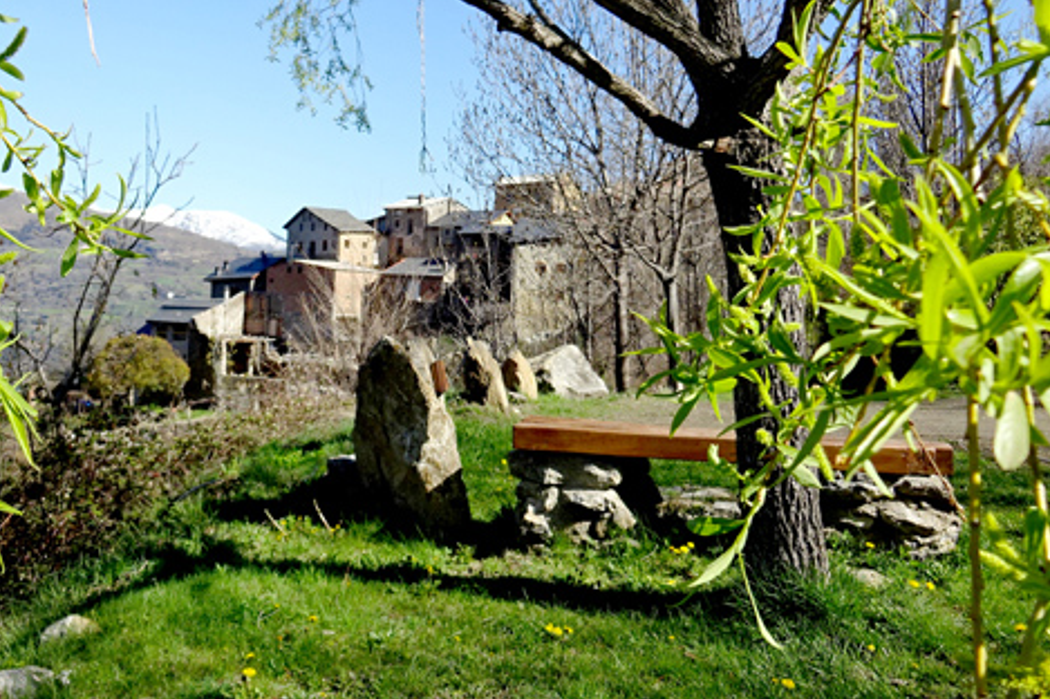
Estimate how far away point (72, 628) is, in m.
4.250
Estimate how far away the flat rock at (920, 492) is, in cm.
509.8
